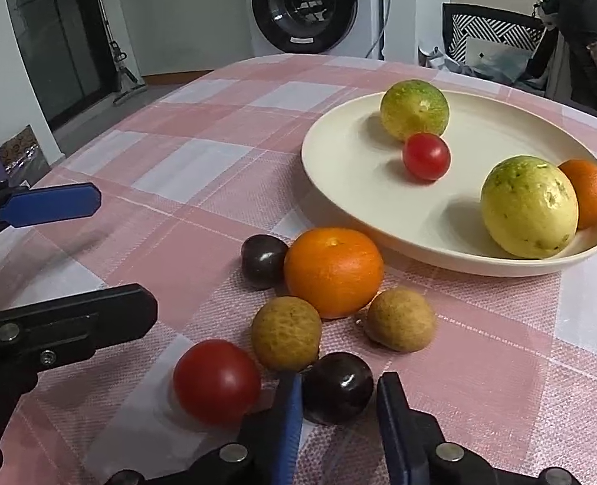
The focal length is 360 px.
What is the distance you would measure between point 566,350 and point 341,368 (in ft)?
0.321

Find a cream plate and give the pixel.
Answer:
(351,196)

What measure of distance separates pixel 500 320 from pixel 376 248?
61 millimetres

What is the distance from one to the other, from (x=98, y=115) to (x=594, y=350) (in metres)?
2.701

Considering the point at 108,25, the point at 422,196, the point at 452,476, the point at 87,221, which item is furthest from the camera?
the point at 108,25

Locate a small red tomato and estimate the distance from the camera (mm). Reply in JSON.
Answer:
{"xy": [426, 156], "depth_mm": 187}

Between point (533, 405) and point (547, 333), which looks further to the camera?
point (547, 333)

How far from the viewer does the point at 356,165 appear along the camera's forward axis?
0.227 meters

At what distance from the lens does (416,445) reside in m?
0.070

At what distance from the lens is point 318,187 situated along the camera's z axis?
18.4 centimetres

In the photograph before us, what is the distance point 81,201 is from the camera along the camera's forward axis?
0.178m

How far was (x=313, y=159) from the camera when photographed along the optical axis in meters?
0.217

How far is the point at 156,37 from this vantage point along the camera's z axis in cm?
203.7

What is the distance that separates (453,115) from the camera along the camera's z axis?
253mm

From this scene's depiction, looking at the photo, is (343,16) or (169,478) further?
(343,16)

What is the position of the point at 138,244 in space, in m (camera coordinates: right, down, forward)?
(-0.101, -0.001, 0.214)

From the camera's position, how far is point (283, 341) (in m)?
0.122

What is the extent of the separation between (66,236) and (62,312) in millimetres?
195

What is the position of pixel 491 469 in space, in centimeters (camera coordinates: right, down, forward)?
(4.0, 4.7, 5.7)
